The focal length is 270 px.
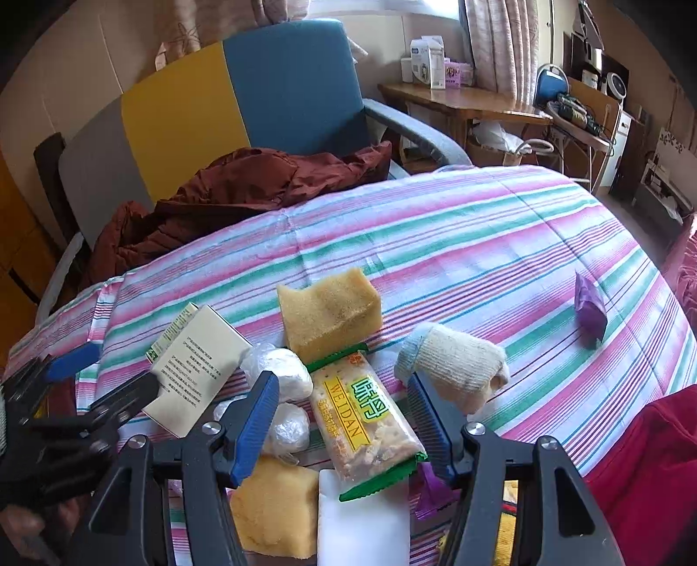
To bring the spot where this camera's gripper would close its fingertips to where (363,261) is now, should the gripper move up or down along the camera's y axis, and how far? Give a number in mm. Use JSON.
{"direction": "up", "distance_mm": 81}

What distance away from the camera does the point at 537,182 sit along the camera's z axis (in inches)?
13.49

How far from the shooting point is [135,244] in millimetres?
424

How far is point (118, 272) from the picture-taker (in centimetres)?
39.8

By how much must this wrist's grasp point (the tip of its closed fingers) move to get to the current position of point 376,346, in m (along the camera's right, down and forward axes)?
(0.027, -0.001, 0.090)

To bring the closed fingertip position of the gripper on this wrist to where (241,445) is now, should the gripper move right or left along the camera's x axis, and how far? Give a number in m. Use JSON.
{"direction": "left", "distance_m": 0.033}

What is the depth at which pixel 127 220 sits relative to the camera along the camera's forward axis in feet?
1.376

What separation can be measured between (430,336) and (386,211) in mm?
198

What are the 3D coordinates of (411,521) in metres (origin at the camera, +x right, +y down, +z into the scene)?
(0.047, 0.148, 0.133)

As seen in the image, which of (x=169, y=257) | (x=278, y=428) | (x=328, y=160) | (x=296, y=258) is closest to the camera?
(x=278, y=428)

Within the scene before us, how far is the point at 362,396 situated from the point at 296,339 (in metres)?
0.060

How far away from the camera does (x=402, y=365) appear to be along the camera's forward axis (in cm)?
17.7

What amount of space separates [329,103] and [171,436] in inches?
34.37

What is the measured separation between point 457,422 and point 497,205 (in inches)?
13.38

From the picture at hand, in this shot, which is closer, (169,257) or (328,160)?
(169,257)

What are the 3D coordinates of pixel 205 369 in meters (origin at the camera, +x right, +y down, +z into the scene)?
(-0.101, 0.049, 0.175)

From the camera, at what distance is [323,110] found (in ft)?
2.156

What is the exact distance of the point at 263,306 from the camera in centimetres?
25.8

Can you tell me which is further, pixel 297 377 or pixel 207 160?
pixel 207 160

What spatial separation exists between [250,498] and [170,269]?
310mm

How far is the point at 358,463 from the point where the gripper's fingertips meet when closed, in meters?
0.056

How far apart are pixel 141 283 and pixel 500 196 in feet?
1.773

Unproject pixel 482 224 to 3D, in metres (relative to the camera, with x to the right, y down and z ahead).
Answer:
(0.173, -0.098, 0.289)

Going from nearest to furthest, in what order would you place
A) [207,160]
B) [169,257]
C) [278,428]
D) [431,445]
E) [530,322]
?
[431,445] < [278,428] < [530,322] < [169,257] < [207,160]

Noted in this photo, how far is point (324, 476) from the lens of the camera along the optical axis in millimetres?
142

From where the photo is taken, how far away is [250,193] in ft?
1.340

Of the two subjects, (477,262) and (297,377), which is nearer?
(297,377)
